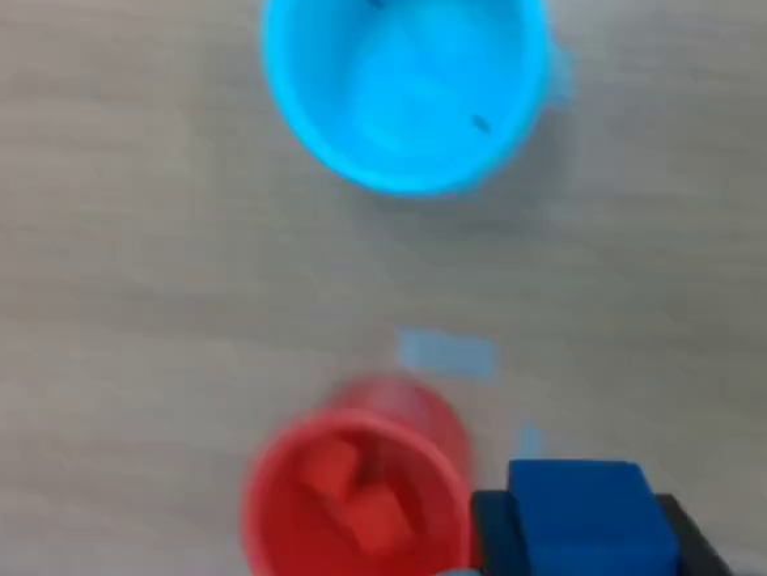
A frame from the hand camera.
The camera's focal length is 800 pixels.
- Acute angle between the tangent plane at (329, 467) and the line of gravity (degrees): 85
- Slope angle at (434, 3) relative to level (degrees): 6
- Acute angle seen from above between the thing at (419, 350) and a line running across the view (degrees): 5
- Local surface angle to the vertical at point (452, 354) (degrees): 90
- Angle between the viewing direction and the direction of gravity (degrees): 16
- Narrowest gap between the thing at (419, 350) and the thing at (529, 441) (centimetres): 2.5
